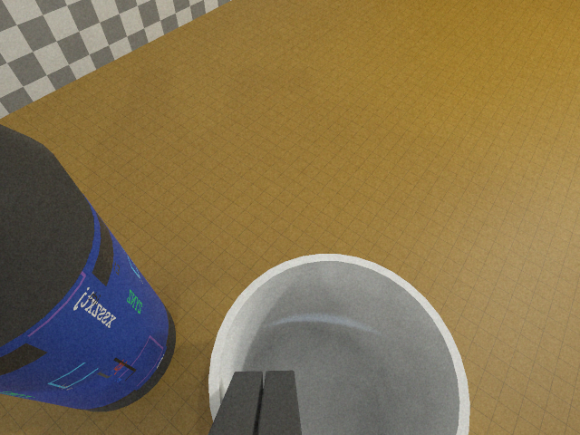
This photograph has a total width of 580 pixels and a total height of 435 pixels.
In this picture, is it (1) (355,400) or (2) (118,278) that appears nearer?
(2) (118,278)

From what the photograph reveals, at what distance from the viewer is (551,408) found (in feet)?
0.606

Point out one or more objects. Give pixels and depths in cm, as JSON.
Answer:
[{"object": "bottle", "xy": [70, 294], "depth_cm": 9.5}, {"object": "mug", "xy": [346, 349], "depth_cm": 19.2}]

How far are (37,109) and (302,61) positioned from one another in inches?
9.85

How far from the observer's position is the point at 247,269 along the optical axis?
8.70 inches

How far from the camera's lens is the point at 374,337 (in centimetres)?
16.2

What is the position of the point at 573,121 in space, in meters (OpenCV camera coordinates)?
(0.270, -0.091, 0.324)

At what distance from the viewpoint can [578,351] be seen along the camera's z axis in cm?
20.3

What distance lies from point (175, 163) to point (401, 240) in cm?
18.2

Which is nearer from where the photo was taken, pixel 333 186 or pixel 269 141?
pixel 333 186

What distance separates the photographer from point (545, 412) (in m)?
0.183

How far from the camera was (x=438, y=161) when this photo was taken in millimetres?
285

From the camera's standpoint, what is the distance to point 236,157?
276mm

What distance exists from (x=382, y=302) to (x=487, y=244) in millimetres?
148

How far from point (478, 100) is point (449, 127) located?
0.191ft

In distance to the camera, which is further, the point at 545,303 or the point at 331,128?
the point at 331,128

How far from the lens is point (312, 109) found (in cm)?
31.4

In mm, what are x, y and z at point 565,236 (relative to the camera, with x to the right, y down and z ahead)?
(201, 14, 249)
